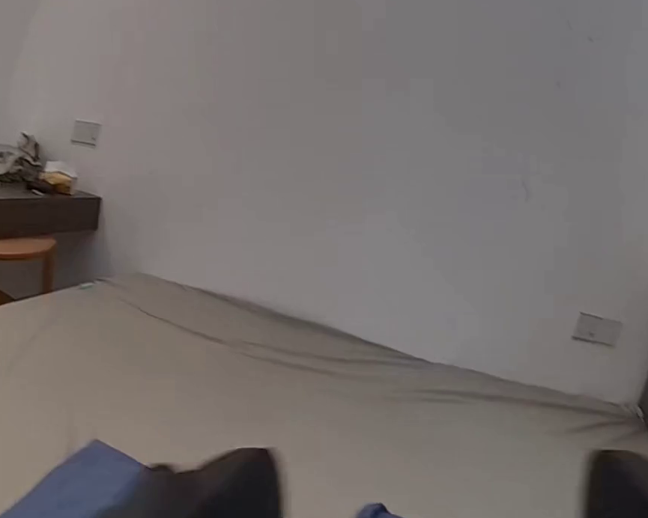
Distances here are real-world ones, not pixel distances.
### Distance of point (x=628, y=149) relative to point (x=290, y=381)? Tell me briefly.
Straight-line distance, point (x=290, y=381) to point (x=628, y=149): 1.31 m.

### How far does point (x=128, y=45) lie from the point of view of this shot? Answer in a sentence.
The camera is separated from point (x=128, y=45) by 1.61 m.

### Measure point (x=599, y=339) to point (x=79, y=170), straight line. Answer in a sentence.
The direct distance between point (x=599, y=339) and point (x=79, y=170) works out to 2.22 m.

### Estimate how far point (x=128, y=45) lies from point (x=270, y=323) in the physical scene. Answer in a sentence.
The direct distance between point (x=270, y=323) and point (x=128, y=45) works out to 1.33 m.

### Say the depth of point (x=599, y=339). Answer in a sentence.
Judging by eye, point (x=599, y=339) is 1.24 m from the camera.

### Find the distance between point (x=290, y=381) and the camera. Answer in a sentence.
The camera sees point (x=290, y=381) at a depth of 1.07 m.

